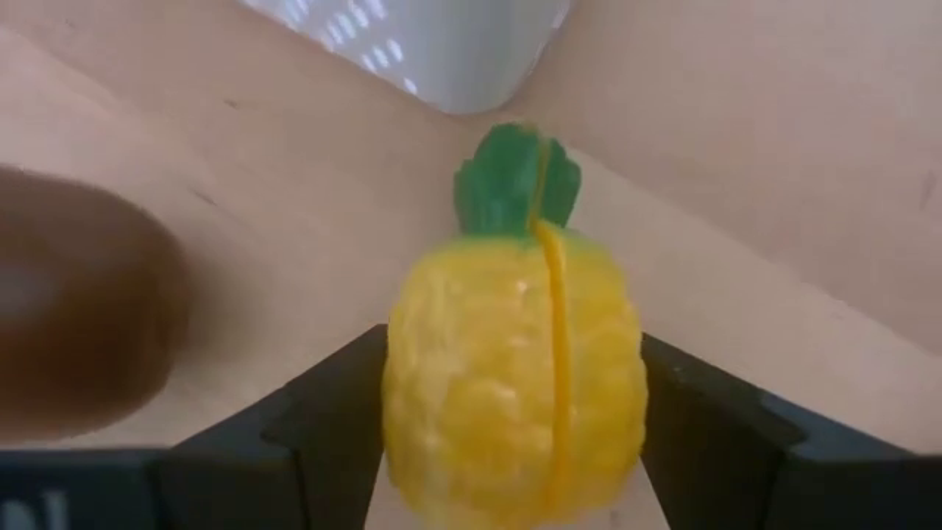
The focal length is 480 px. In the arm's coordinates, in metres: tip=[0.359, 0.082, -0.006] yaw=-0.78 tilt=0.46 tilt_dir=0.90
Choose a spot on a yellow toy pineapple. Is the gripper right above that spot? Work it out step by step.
Yellow toy pineapple: pixel (515, 384)
Going straight down, the gripper lands at: (516, 343)
Gap right in the image ≈ -0.001 m
Gap up in the image ≈ -0.004 m
Image right, in the arm's axes = (cos(yaw), sin(yaw)) = (cos(-0.78), sin(-0.78)) = (0.711, -0.703)
Image up, in the arm's axes = (-sin(yaw), cos(yaw)) = (0.703, 0.711)
Move = gap right × image right + gap up × image up = -0.001 × (0.711, -0.703) + (-0.004) × (0.703, 0.711) = (-0.004, -0.002) m
New position = tip + move = (0.359, 0.082) + (-0.004, -0.002) = (0.355, 0.080) m
Distance to move = √((-0.004)² + (-0.002)²) = 0.004 m
Lined up (within 0.02 m)? 0.004 < 0.02, so yes
